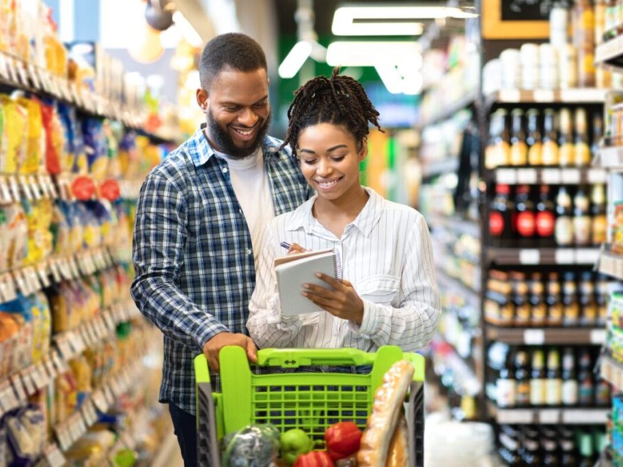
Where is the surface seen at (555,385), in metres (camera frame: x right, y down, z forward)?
(1.38, 0.86, 5.11)

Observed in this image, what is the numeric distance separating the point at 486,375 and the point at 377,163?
13.2m

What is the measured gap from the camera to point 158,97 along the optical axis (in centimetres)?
623

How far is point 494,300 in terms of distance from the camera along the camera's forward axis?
523 centimetres

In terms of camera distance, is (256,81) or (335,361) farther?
(256,81)

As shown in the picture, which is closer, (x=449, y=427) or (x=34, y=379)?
(x=34, y=379)

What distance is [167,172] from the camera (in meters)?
2.33

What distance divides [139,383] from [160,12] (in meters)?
2.16

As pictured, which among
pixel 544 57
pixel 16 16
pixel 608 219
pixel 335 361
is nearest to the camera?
pixel 335 361

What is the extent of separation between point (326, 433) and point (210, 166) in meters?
0.95

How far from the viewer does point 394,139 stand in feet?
62.1

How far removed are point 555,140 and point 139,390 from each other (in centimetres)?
283

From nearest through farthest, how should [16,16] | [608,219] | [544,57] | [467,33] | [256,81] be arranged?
[256,81]
[16,16]
[608,219]
[544,57]
[467,33]

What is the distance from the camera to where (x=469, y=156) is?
6007 mm

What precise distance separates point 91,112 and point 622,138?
250 centimetres

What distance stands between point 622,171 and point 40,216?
253 centimetres

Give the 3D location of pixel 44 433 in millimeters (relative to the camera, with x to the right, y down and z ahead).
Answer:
(-971, 726, 3301)

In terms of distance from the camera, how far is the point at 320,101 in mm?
2053

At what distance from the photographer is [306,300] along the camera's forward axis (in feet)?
5.99

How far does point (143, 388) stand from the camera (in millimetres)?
5556

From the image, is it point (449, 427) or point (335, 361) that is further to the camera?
point (449, 427)

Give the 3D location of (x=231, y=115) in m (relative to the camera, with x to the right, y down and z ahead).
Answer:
(-0.20, -0.30, 2.29)

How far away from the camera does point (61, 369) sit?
3455 millimetres
